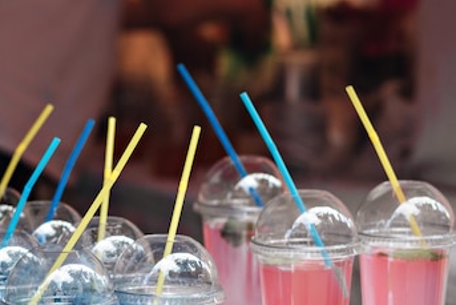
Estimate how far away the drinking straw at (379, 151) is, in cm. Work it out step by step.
Opposite edges: (348, 85), (421, 236)
True span ~ 16.4 cm
Apparent span = sqrt((421 - 348)**2 + (236 - 85)**2) = 168 px
Focal length ~ 2130 px
Distance from the camera = focal length * true span / apparent span = 2130 * 16.4 / 168 = 207.9 cm
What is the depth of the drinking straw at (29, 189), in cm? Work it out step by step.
Opposite edges: (56, 137), (0, 246)
True span ~ 11.6 cm
Apparent span = sqrt((56 - 0)**2 + (246 - 137)**2) = 123 px
Distance from the camera = focal length * true span / apparent span = 2130 * 11.6 / 123 = 200.9 cm
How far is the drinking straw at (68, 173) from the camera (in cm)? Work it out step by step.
Opposite edges: (91, 119), (45, 221)
True span ~ 11.1 cm
Apparent span = sqrt((91 - 45)**2 + (221 - 119)**2) = 112 px
Distance from the camera = focal length * true span / apparent span = 2130 * 11.1 / 112 = 211.1 cm
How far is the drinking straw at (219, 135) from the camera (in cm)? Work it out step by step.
Opposite edges: (179, 63), (262, 206)
True span ~ 17.4 cm
Apparent span = sqrt((262 - 179)**2 + (206 - 63)**2) = 165 px
Distance from the camera = focal length * true span / apparent span = 2130 * 17.4 / 165 = 224.6 cm
